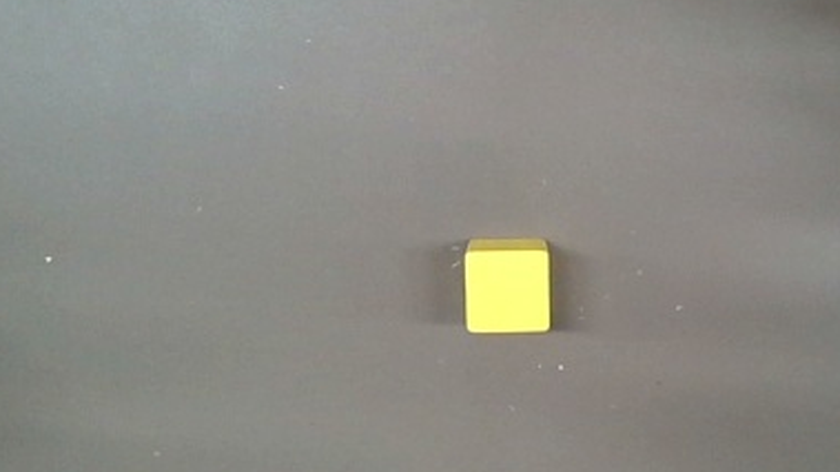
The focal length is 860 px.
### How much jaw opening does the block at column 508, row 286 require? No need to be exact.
About 5 centimeters, judging by the image.

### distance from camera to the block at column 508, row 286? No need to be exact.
51 centimeters or so.

